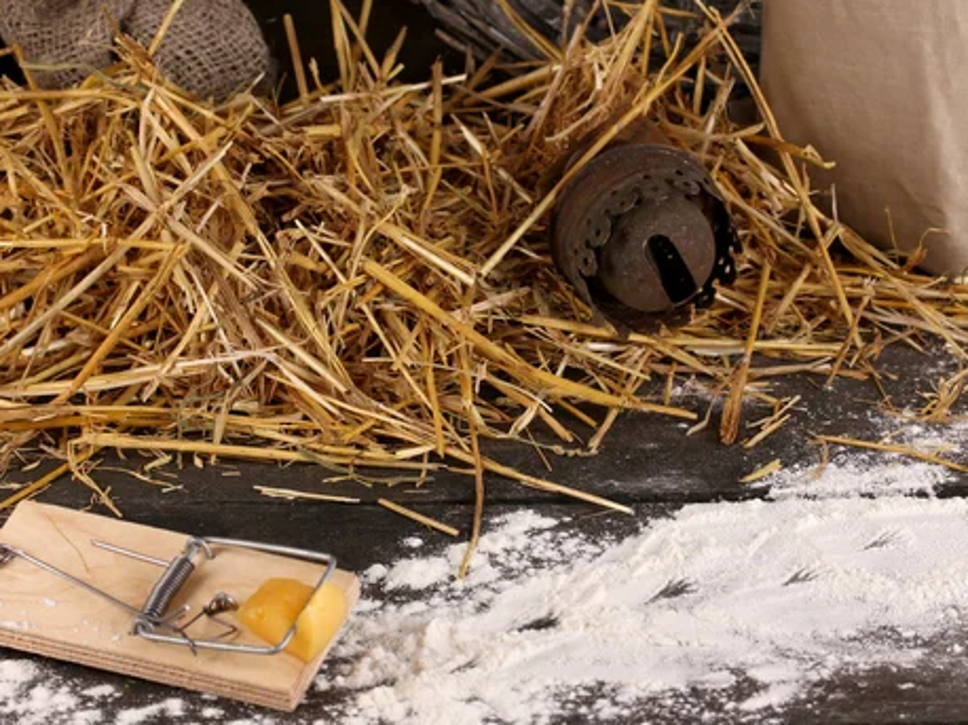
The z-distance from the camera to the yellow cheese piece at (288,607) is twenty-five inches.
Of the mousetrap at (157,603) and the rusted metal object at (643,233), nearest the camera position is the mousetrap.
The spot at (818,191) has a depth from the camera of thirty-three inches.
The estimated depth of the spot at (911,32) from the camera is thirty-one inches.
